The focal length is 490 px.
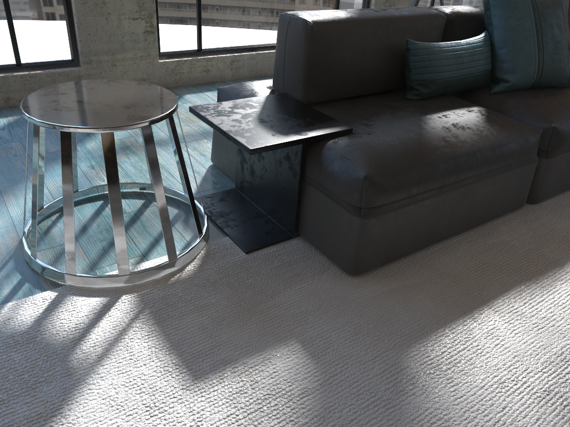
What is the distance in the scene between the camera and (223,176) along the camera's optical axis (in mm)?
2165

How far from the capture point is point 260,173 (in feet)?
6.07

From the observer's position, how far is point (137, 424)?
1094 mm

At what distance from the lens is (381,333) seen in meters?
1.39

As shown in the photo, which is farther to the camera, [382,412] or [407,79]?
[407,79]

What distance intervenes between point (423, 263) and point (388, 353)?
0.47 meters

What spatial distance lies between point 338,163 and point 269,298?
468 millimetres

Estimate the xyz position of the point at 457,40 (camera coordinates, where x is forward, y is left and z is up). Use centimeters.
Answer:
(228, -80, 80)

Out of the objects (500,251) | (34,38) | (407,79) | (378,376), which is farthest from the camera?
(34,38)

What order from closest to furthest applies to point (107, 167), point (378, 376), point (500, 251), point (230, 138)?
point (378, 376)
point (107, 167)
point (230, 138)
point (500, 251)

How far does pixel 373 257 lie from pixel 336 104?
70cm

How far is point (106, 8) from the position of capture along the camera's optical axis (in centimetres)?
276

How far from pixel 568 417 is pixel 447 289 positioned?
19.3 inches

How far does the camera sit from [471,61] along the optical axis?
2.11 m

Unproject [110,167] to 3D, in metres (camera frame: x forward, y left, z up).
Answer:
(1.37, 0.48, 0.13)

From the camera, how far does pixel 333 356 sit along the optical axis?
4.26 feet

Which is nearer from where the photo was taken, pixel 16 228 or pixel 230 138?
pixel 230 138

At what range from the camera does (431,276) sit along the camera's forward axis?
5.37 ft

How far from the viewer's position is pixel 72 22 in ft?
8.98

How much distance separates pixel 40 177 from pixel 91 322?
62cm

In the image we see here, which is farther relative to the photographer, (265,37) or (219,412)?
(265,37)

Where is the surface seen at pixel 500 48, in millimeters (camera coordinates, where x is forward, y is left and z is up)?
(2193, -958, 736)

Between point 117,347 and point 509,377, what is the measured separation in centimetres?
102
